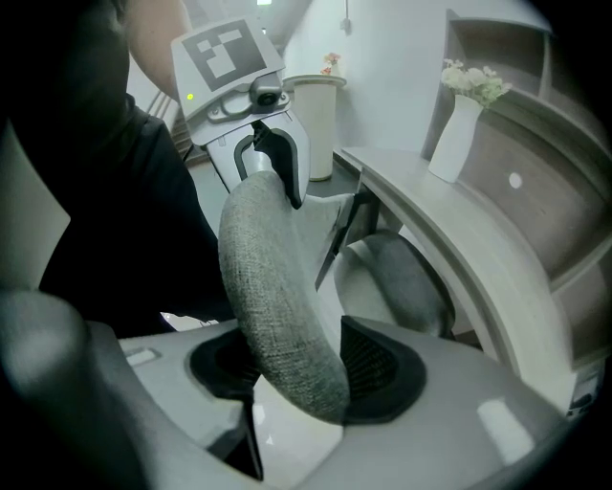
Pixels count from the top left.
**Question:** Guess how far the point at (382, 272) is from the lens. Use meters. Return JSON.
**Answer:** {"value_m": 0.446}

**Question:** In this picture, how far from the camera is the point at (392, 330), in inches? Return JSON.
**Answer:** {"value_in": 2.8}

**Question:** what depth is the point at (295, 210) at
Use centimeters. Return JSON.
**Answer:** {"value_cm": 19.3}

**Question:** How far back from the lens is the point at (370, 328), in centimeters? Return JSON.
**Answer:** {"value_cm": 7.9}

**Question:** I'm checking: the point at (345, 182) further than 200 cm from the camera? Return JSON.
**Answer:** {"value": false}

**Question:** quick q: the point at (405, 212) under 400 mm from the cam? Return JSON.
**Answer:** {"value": true}

